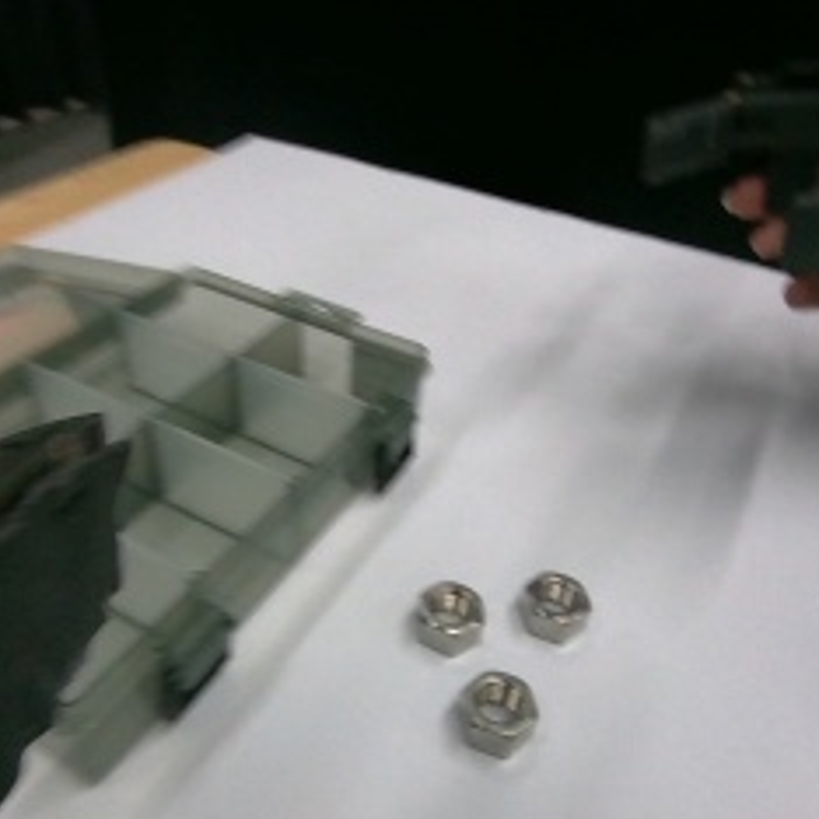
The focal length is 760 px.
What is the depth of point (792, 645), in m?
0.27
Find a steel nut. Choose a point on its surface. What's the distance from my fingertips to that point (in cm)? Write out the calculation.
Where the fingertips would meet: at (471, 471), depth: about 11.4 cm
Steel nut: at (551, 600), depth: about 26.3 cm
Ahead = object depth - fingertip depth = 26.3 - 11.4 = 14.9 cm
Right of the fingertips: about 4.1 cm
Down from the fingertips: about 5.5 cm
Total distance = sqrt(ahead^2 + right^2 + down^2) = sqrt(14.9^2 + 4.1^2 + 5.5^2) = 16.4 cm
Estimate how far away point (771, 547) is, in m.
0.30
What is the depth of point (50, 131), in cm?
231.9
